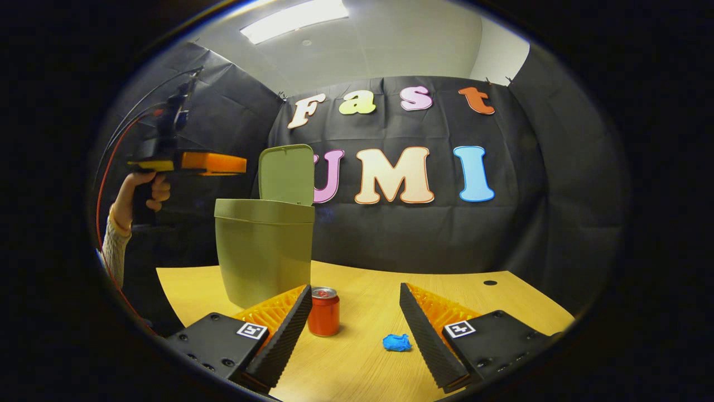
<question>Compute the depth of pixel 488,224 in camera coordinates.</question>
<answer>Around 24.3 inches.</answer>
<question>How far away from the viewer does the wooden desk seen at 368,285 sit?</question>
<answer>21.9 inches or so.</answer>
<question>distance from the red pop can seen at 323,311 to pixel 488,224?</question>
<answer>Estimated: 29.0 inches.</answer>
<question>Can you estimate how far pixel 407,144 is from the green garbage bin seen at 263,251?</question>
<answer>I get 32.4 inches.</answer>
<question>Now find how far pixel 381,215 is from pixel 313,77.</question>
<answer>Around 70.3 inches.</answer>
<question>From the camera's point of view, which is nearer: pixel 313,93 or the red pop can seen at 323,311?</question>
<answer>Looks like the red pop can seen at 323,311.</answer>
